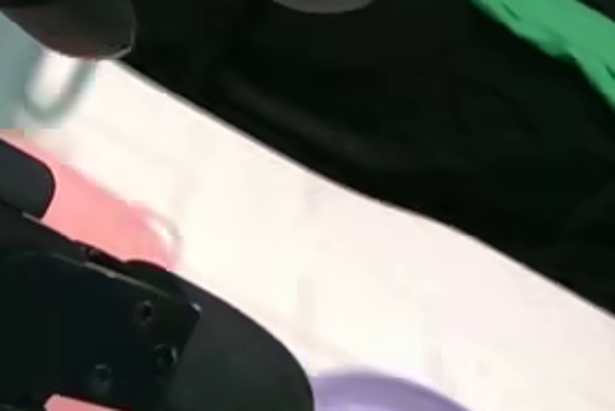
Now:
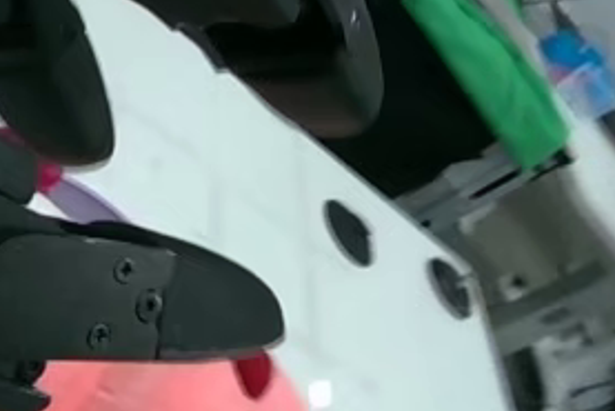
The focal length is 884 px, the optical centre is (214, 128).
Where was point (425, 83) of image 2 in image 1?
out of view
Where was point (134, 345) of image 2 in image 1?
moved
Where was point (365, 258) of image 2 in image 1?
out of view
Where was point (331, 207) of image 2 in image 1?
out of view
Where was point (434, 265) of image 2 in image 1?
out of view
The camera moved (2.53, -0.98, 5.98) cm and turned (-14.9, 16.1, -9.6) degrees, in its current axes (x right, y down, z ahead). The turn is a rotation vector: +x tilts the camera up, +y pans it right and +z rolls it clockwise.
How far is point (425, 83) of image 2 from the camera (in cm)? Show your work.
In image 1: out of view, so can't triangulate
Depth by eye ≈ 98.8 cm
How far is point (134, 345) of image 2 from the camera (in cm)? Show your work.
In image 1: it moved, so can't triangulate
Depth by eye ≈ 13.4 cm
